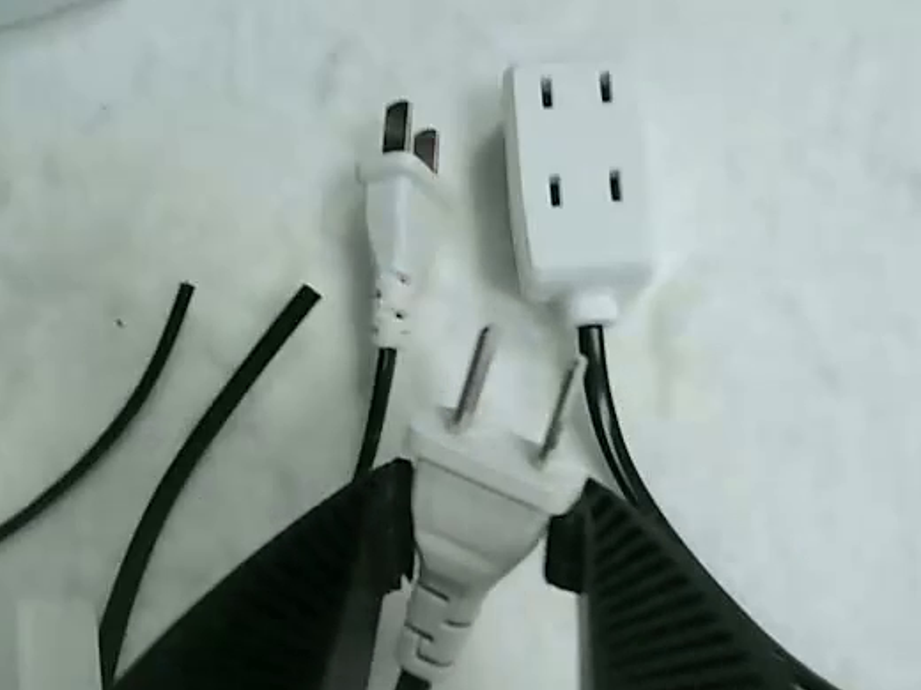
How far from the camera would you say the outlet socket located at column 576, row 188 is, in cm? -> The z-distance from the camera to the outlet socket located at column 576, row 188 is 15.9 cm.
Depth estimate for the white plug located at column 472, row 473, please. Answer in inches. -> In camera coordinates, the white plug located at column 472, row 473 has a depth of 4.8 in.
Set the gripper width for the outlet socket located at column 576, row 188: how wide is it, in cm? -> The real width of the outlet socket located at column 576, row 188 is roughly 2.7 cm.
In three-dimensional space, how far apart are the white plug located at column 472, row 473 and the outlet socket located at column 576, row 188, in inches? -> The segment joining the white plug located at column 472, row 473 and the outlet socket located at column 576, row 188 has a length of 2.7 in.
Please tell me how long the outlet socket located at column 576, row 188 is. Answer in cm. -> The actual length of the outlet socket located at column 576, row 188 is close to 4.7 cm.
